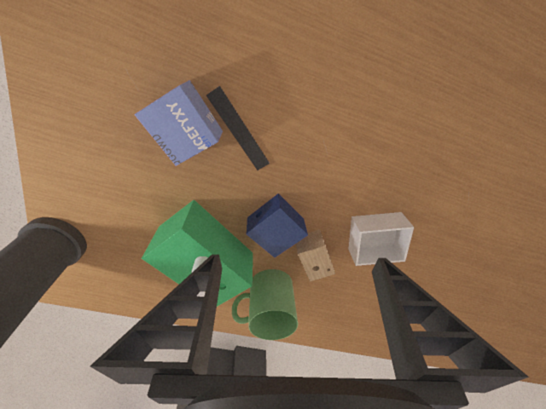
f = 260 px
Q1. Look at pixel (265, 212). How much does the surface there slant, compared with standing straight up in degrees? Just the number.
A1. 0

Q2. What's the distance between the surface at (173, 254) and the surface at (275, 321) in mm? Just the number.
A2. 239

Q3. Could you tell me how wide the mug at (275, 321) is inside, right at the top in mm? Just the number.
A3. 80

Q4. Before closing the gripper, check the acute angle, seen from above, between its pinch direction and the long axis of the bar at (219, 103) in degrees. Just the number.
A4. 59

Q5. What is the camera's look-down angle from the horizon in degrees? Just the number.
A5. 58

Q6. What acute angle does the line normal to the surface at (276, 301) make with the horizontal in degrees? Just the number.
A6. 0

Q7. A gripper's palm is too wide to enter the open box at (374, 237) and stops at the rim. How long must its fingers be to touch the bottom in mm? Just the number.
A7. 38

